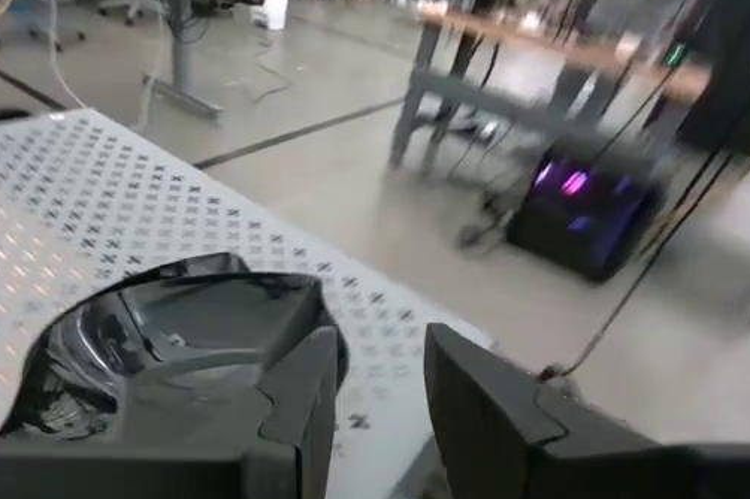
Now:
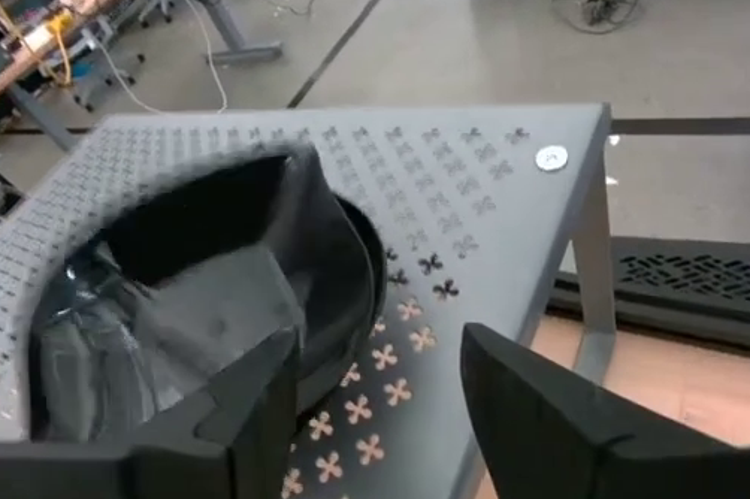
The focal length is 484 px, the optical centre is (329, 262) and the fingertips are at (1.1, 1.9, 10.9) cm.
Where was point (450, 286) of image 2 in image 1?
[365, 419]
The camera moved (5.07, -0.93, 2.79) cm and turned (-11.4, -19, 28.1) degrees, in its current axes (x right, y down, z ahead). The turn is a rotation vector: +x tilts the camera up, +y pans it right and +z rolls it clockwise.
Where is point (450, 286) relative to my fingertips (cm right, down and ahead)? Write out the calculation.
Match in image 1: (365, 419)
Lens distortion: small
With the camera's turn undone = (365, 419) rotated by (11.4, 19, -28.1) degrees = (579, 254)
Disparity in x = 579 − 450 = 129 px
Pixels from centre = 579 − 329 = 250 px
Depth = (focal length × move right − pixels from centre × move ahead) / disparity = (484 × 5.07 − 250 × 2.79) / 129 = (2453.88 − 697.5) / 129 = 1756.38 / 129 = 13.6 cm
Right of the camera = (x − centre x) × depth / focal length = (450 − 329) × 13.6 / 484 = 3.4 cm
Down from the camera = (y − centre y) × depth / focal length = (286 − 262) × 13.6 / 484 = 0.7 cm
Offset = (right, down, depth) − fingertips = (3.4, 0.7, 13.6) − (1.1, 1.9, 10.9) = (2.3, -1.2, 2.7) cm
Is that point where the fingertips would close? no
